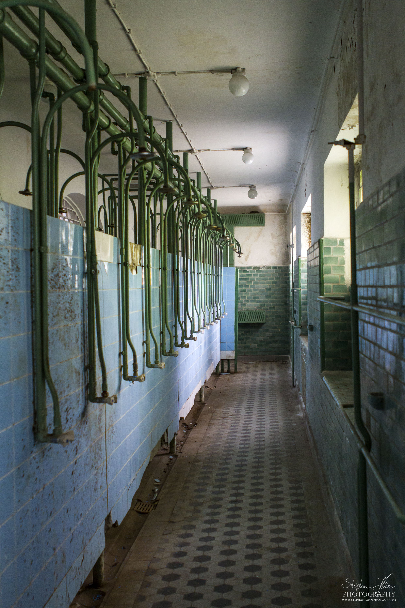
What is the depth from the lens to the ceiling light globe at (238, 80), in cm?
346.9
